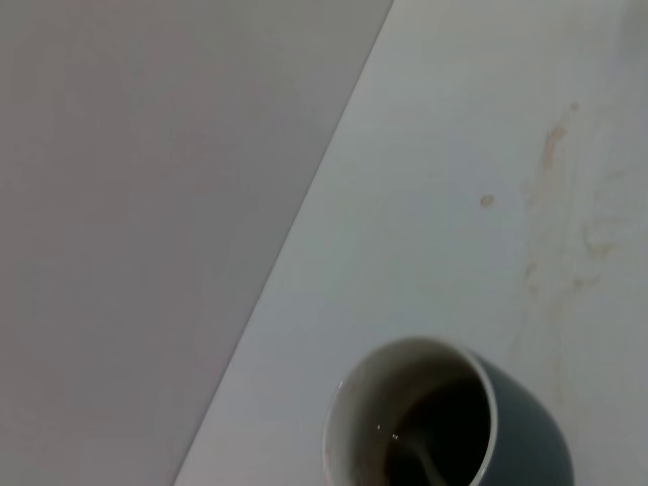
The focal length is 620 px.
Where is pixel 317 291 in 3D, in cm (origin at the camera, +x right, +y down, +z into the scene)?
(0.0, 3.3, 45.2)

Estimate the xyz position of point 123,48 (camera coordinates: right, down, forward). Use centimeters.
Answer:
(-12.2, -12.4, 39.0)

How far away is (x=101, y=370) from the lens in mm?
395

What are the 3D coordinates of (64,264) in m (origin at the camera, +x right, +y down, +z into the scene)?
(-0.151, 0.011, 0.372)

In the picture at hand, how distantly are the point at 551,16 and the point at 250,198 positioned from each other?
259mm

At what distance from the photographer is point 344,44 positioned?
55.0 cm

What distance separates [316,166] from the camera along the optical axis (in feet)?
1.742

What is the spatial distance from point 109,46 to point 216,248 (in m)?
0.156

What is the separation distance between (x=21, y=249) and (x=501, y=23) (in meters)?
0.379

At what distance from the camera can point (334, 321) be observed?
42.7 cm

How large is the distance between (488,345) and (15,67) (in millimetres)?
303

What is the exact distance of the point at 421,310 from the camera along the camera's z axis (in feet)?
1.259

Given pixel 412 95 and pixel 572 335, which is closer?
pixel 572 335

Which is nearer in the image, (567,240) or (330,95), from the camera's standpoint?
(567,240)

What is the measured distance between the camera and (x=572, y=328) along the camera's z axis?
12.63 inches

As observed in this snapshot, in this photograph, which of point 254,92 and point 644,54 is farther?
point 254,92

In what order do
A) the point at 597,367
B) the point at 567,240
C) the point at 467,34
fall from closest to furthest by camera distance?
the point at 597,367
the point at 567,240
the point at 467,34

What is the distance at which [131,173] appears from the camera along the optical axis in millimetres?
402

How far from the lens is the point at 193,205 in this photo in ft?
1.450

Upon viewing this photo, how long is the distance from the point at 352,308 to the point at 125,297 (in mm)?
151

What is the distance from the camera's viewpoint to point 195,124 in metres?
0.438

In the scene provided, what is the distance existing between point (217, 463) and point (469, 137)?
289 mm

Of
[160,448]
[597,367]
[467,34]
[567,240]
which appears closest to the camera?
[597,367]
